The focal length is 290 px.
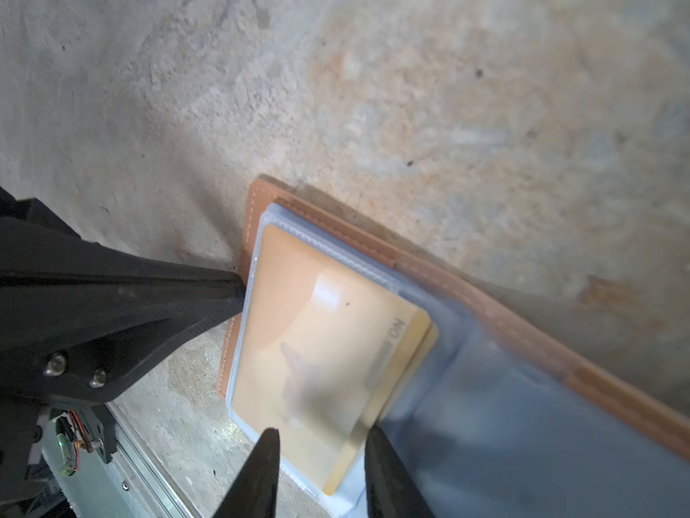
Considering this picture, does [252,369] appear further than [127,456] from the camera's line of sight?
No

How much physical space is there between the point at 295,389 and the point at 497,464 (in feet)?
0.202

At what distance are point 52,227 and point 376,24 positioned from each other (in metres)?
0.147

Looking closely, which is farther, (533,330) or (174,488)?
(174,488)

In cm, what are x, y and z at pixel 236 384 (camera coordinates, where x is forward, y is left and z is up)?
(11.9, 4.7, -5.1)

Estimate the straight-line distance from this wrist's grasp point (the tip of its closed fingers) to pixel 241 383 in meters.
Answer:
0.043

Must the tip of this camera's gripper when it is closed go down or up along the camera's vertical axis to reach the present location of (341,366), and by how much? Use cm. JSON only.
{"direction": "up", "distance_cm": 2.6}

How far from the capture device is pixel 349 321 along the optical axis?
8.4cm

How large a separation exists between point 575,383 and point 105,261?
13.3 cm

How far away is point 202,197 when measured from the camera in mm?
121

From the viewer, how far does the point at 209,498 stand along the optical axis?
186 mm

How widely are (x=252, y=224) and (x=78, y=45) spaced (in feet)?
0.455

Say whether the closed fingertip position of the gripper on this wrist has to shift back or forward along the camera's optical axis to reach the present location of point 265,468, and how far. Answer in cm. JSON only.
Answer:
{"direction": "back", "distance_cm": 2.2}

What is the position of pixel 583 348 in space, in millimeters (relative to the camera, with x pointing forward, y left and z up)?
(69, -52, -19)

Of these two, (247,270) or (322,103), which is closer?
(322,103)

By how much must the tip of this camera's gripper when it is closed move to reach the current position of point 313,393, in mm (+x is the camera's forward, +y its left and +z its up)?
(5, 0, 14)

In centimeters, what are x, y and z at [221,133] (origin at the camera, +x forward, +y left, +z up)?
(10.8, 4.7, 4.4)

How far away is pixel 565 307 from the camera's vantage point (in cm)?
6.9

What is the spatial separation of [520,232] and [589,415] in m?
0.039

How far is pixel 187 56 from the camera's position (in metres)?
0.109

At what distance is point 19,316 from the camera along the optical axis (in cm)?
7.1

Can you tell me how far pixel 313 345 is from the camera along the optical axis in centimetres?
9.1

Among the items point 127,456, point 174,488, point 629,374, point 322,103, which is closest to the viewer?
point 629,374

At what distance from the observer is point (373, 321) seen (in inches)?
3.18

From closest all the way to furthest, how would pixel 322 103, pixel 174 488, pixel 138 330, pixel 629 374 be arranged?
pixel 629 374 < pixel 322 103 < pixel 138 330 < pixel 174 488

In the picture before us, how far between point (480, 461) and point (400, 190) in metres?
0.069

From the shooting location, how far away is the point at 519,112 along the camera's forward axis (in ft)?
0.218
